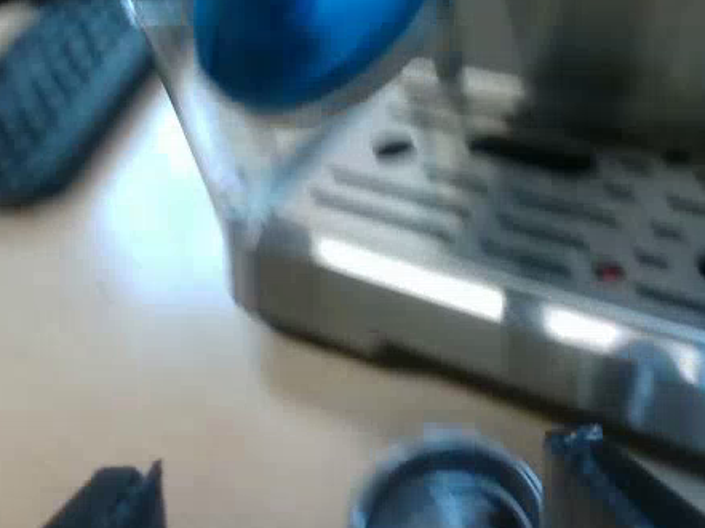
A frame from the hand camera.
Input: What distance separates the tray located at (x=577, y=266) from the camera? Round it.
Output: 14 in, roughly.
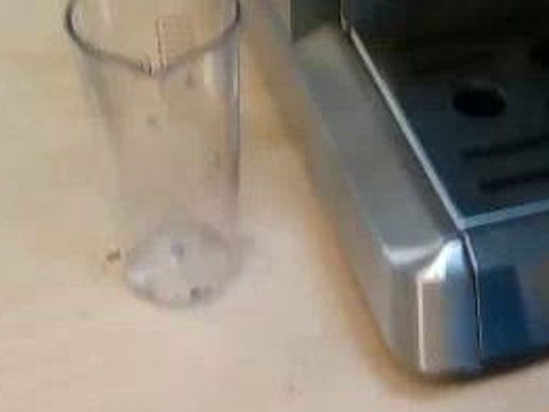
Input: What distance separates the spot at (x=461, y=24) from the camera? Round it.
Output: 18 in, roughly.
